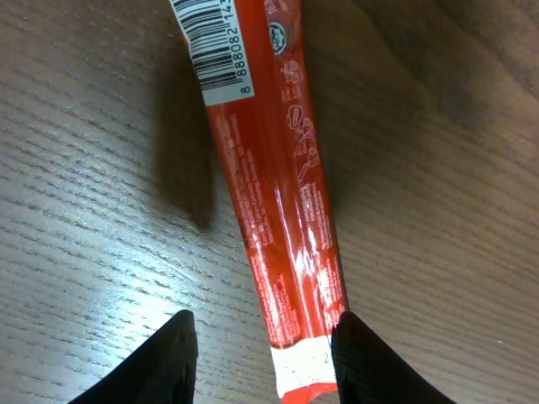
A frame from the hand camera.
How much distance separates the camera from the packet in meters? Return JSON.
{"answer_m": 0.086}

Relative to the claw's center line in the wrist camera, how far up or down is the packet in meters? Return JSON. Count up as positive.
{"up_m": 0.070}

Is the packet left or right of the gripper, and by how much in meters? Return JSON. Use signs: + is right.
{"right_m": -0.004}

